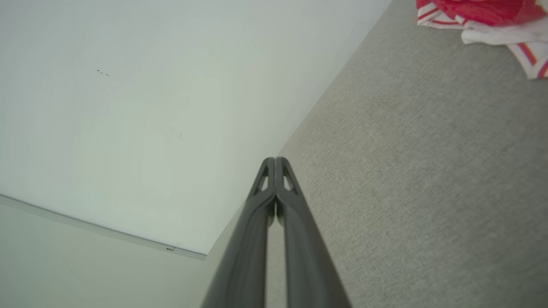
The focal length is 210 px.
**I want to know how far point (189, 112) is from the camera.**
about 0.65 metres

**What depth does the camera see point (228, 40) at?**
about 0.54 metres

**Depth check: which is nearer the camera, point (195, 65) or point (89, 168)?**
point (195, 65)

**Camera-to-point (59, 156) range?**
about 0.76 metres

**How far into the scene is point (448, 84), counting from the camera?**
about 0.18 metres

**How far does point (227, 88) lie from the point of view of this shot?**
about 0.61 metres

